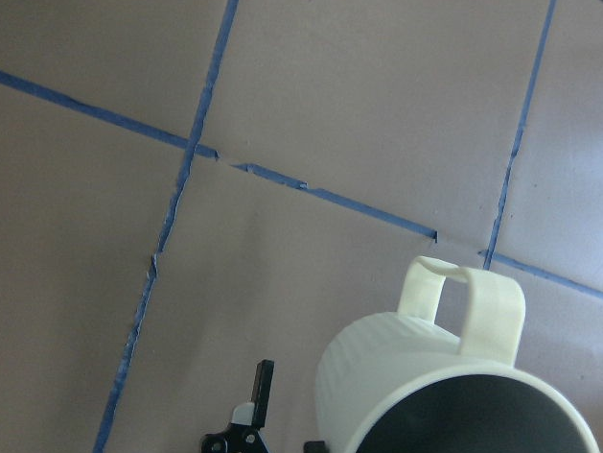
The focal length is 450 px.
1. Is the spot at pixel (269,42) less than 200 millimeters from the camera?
No.
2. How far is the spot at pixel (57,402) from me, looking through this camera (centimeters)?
38.1 centimeters.
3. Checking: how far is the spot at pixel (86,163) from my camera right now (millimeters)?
388 millimeters.
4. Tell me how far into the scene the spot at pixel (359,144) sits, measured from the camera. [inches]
19.5 inches.
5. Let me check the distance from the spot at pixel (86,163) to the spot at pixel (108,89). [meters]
0.068 meters.
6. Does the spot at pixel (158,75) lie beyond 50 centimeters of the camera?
No.
